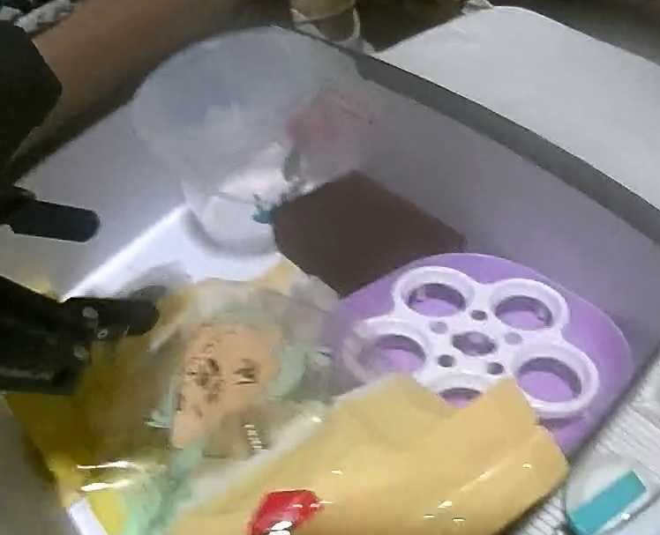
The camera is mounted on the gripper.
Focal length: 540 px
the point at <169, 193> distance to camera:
0.391 meters
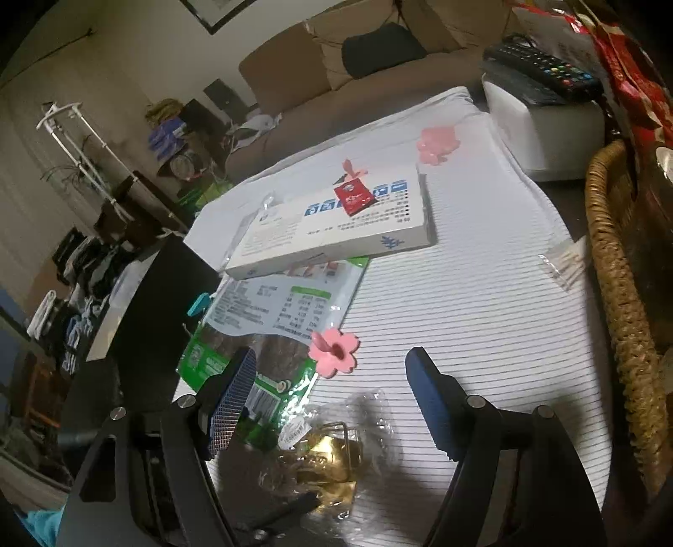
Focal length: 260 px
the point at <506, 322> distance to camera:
0.157 meters
